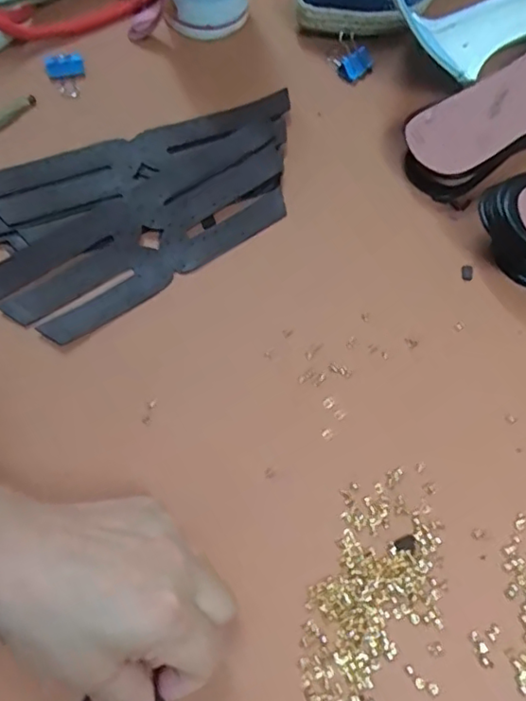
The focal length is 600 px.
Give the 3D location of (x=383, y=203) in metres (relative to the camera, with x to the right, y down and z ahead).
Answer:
(0.081, -0.098, 0.394)

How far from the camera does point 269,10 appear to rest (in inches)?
17.47

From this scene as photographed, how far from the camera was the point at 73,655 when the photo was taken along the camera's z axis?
23.7 cm

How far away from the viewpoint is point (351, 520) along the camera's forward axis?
1.048 ft

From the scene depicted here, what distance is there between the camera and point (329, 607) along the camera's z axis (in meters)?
0.302

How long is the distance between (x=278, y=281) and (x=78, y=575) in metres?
0.205

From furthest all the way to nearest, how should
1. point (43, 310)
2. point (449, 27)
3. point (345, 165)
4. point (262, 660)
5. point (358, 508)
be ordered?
point (449, 27) > point (345, 165) > point (43, 310) > point (358, 508) > point (262, 660)

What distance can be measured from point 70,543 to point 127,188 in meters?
0.227

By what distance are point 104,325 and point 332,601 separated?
0.200m

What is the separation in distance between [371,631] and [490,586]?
6.8 centimetres

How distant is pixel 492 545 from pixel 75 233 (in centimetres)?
30.2

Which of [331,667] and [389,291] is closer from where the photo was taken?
[331,667]

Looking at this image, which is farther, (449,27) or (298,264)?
(449,27)

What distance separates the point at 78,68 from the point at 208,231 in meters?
0.164

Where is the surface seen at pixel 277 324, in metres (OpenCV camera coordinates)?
(0.009, -0.015, 0.358)

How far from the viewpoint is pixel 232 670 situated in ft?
0.949

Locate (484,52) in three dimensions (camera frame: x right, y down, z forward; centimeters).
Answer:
(16.8, -22.6, 44.1)

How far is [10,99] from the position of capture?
0.413 meters

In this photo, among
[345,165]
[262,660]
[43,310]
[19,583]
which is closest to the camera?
[19,583]

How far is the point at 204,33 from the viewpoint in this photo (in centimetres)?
44.0

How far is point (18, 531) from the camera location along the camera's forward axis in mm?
248

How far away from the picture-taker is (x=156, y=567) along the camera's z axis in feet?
0.817

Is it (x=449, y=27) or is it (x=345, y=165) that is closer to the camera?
(x=345, y=165)
